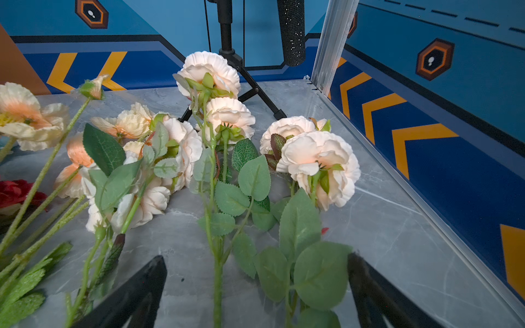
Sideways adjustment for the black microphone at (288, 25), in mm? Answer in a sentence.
For the fingers to line up with the black microphone at (288, 25), the hand should shift 49mm right.
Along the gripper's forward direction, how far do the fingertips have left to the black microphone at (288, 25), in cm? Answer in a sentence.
Along the gripper's pointing direction, the black microphone at (288, 25) lies ahead of the fingertips by 29.3cm.
